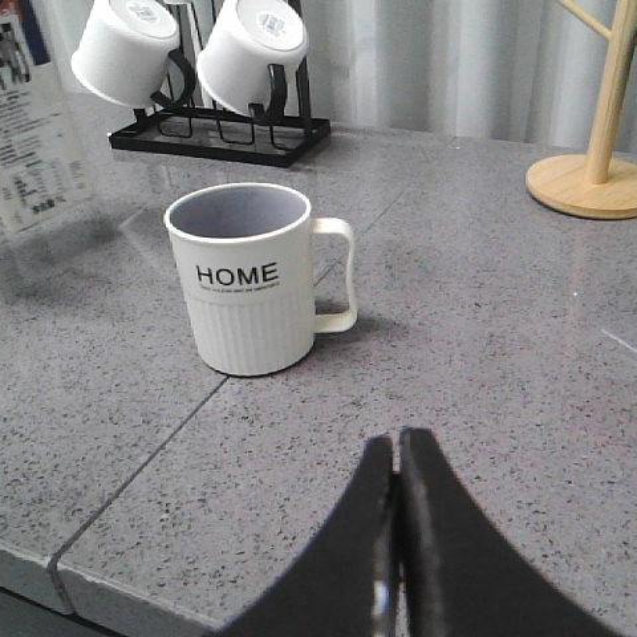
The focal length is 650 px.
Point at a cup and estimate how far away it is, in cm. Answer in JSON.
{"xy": [231, 258], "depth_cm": 35.1}
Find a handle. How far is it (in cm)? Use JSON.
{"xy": [337, 321], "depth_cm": 42.4}
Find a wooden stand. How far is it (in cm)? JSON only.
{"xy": [595, 185], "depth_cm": 62.0}
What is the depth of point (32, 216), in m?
0.506
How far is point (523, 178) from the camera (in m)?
0.668
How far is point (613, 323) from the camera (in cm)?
44.8
